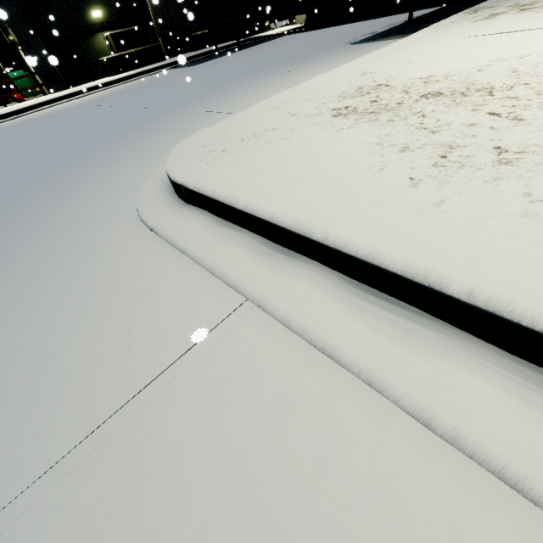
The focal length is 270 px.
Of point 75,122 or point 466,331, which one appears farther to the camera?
point 75,122

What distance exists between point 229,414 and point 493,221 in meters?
1.44

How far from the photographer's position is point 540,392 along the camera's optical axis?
35.4 inches

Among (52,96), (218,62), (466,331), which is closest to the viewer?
(466,331)

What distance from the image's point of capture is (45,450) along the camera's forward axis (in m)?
1.15

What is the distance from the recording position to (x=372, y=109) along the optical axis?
2684 millimetres

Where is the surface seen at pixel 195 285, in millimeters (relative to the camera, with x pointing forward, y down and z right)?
(1722, 89, -482)

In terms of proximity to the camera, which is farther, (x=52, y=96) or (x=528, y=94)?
(x=52, y=96)

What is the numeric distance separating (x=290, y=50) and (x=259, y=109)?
961 cm

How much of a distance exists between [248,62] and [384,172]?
11.5 meters

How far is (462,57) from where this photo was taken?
349 centimetres

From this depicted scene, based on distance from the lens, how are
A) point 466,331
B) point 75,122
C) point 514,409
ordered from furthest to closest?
point 75,122
point 466,331
point 514,409

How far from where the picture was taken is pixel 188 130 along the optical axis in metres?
4.60

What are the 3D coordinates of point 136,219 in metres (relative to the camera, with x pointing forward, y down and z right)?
(2.58, -0.50, -1.29)

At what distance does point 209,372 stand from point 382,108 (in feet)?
9.34

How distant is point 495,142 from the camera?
5.75 ft

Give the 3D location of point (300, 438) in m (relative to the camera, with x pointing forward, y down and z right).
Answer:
(1.00, 0.61, 0.11)

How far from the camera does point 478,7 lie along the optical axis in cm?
657

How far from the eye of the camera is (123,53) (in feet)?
55.7

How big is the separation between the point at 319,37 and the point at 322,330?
1518 cm

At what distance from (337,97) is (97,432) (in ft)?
12.4

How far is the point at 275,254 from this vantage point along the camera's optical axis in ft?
5.47

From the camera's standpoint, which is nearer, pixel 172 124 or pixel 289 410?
pixel 289 410
